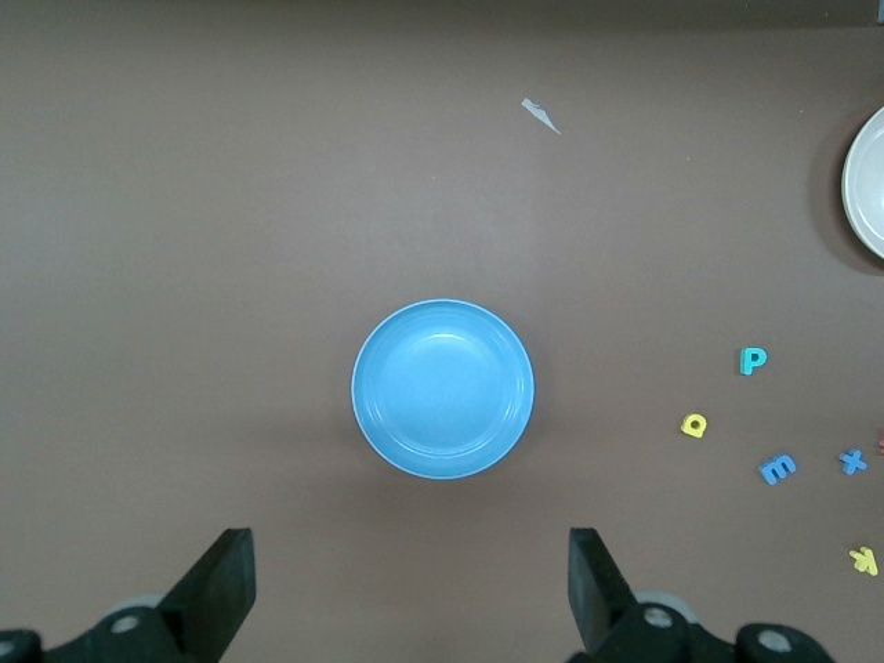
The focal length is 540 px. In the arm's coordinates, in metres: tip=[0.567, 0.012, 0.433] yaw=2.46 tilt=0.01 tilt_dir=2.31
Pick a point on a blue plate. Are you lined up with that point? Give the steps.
Blue plate: at (442, 388)
Spot straight below the gripper: (433, 359)
Gap right in the picture ≈ 0.009 m
Gap up in the picture ≈ -0.034 m
Picture right, in the arm's axes = (cos(yaw), sin(yaw)) = (cos(2.46), sin(2.46)) = (-0.777, 0.630)
Picture up, in the arm's axes = (-sin(yaw), cos(yaw)) = (-0.630, -0.777)
Move = gap right · picture right + gap up · picture up = 0.009 · (-0.777, 0.630) + (-0.034) · (-0.630, -0.777) = (0.014, 0.032) m
Target = tip + move = (0.567, 0.012) + (0.014, 0.032) = (0.581, 0.044) m
Length of the move = √(0.014² + 0.032²) = 0.035 m
Lined up (within 0.02 m)? 0.035 ≥ 0.02, so no
